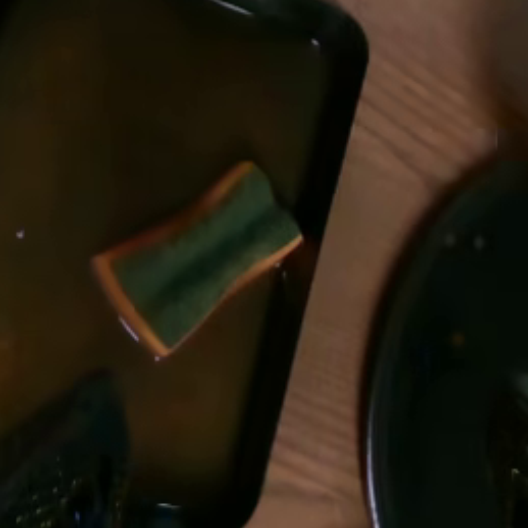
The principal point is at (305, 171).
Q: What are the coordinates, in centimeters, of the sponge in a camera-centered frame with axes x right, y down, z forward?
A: (-6.5, 4.9, 31.9)
